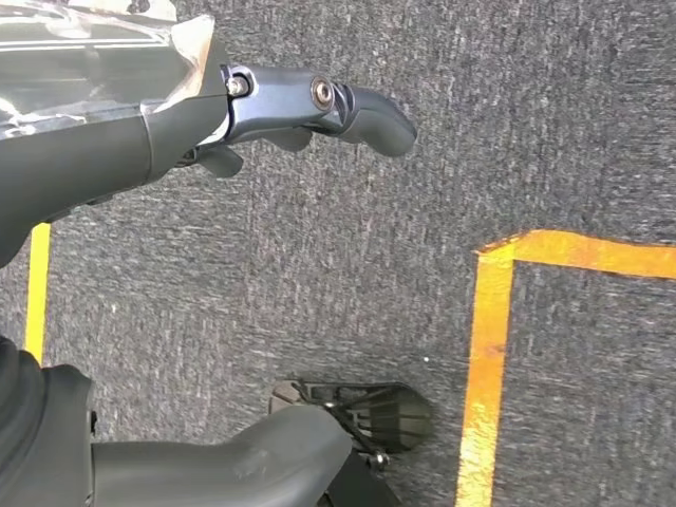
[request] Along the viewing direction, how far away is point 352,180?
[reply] 0.326 meters
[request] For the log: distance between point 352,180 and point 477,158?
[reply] 0.084 meters
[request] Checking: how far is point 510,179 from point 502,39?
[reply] 0.087 meters
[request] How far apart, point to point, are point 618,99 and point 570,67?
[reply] 0.034 meters
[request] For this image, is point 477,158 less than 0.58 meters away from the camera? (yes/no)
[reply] Yes
